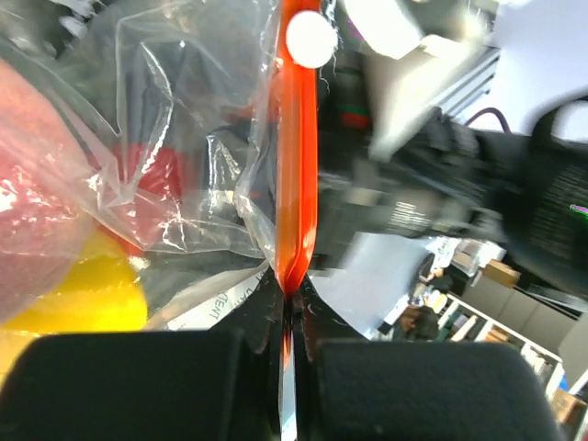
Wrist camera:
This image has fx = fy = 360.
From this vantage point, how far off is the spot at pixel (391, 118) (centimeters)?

12.3 centimeters

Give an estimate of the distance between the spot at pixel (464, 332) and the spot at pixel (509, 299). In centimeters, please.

68.8 centimeters

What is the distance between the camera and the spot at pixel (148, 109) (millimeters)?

212 millimeters

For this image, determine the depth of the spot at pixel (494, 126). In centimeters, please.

69.3 centimeters

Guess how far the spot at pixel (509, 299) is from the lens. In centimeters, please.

403.5 centimeters

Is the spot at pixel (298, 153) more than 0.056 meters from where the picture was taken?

yes

